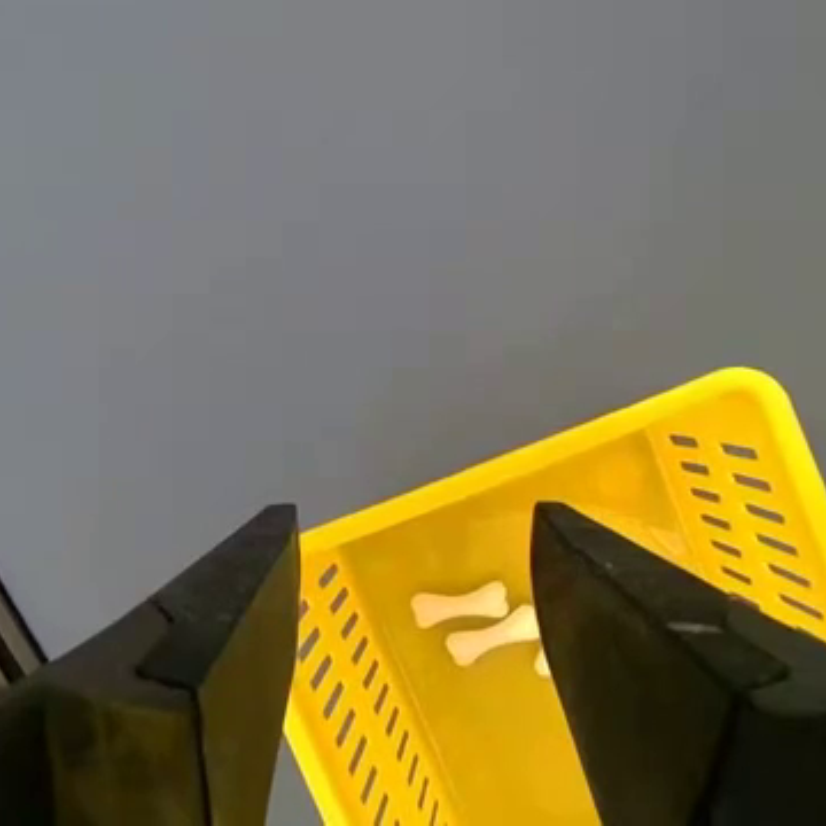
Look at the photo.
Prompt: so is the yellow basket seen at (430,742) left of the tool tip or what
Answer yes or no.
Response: No.

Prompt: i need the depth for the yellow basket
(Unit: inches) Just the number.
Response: 8.3

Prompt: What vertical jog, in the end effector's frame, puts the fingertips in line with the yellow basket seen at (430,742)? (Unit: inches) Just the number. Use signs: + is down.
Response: 4.2

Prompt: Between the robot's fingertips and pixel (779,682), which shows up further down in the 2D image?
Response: Pixel (779,682).

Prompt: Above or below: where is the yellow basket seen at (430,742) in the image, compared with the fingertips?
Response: Below.

